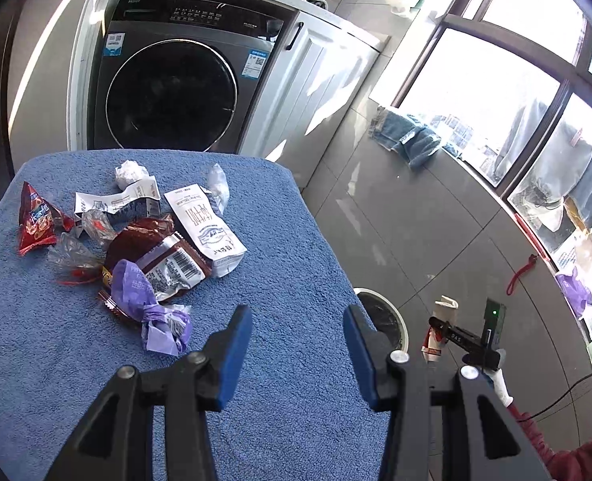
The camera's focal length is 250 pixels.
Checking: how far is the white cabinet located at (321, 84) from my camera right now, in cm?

The depth is 85.8 cm.

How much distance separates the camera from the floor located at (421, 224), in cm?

71.3 cm.

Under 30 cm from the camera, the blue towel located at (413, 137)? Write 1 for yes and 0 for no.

0

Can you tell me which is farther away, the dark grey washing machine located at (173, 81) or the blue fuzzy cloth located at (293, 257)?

Farther: the dark grey washing machine

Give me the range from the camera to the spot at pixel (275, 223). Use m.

Around 0.395 m.

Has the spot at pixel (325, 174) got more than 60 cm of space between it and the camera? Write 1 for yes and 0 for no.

1

